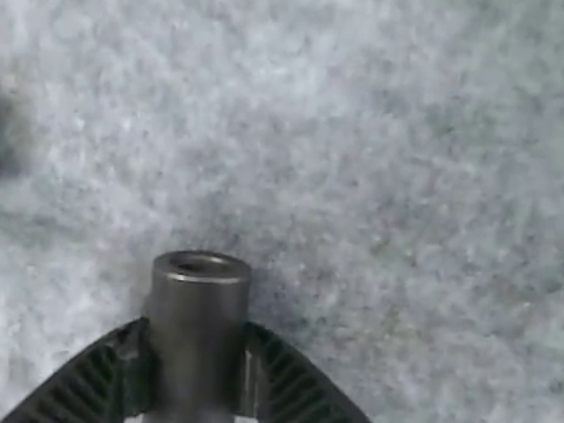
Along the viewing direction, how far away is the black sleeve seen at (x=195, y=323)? 4.3 inches
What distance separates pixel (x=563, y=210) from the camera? 4.8 inches
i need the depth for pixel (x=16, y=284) 4.6 inches
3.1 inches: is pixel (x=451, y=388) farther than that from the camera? yep
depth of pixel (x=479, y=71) 4.5 inches
